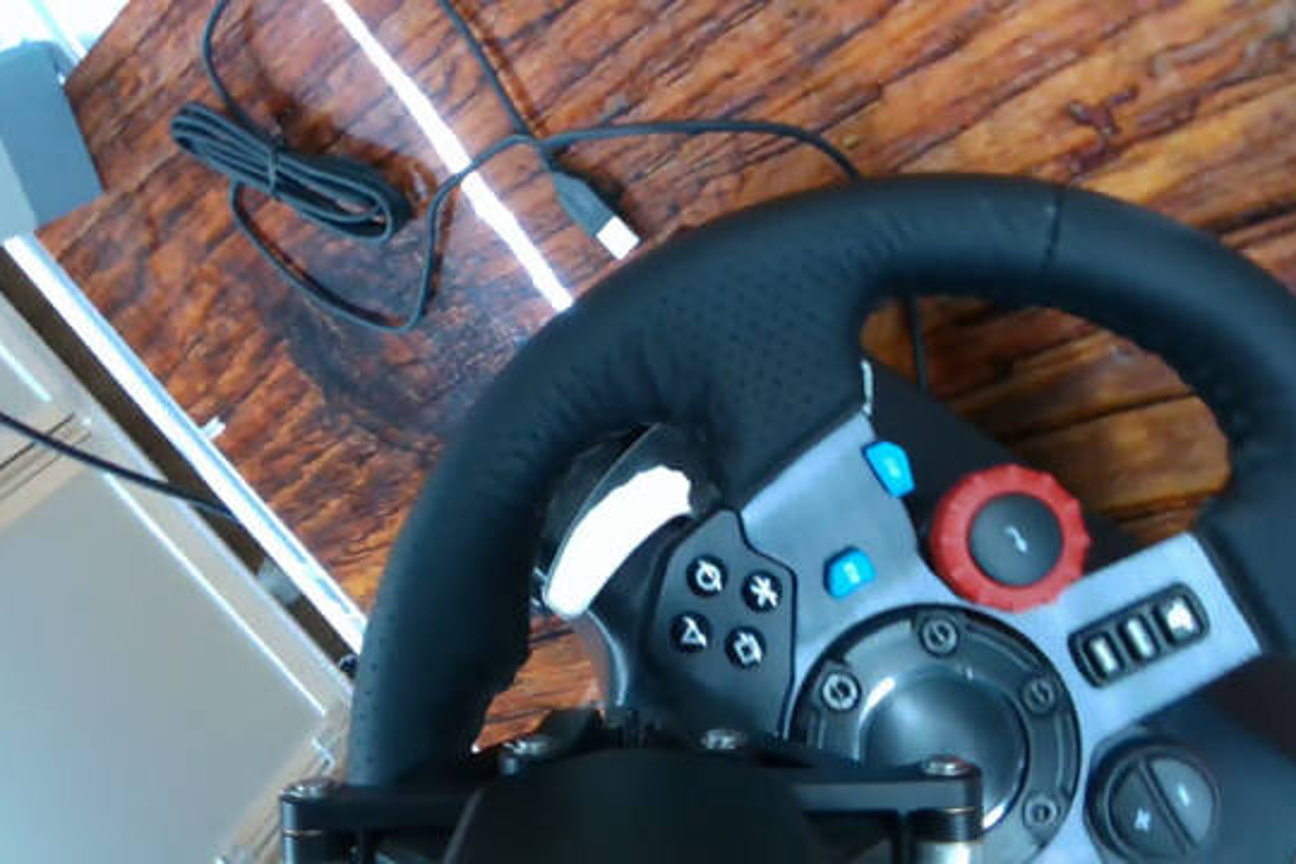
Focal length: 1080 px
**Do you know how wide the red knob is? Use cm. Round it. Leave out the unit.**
4

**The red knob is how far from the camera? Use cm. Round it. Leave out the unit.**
25

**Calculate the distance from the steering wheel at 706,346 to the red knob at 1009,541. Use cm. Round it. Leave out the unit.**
8

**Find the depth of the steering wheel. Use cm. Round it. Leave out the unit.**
25

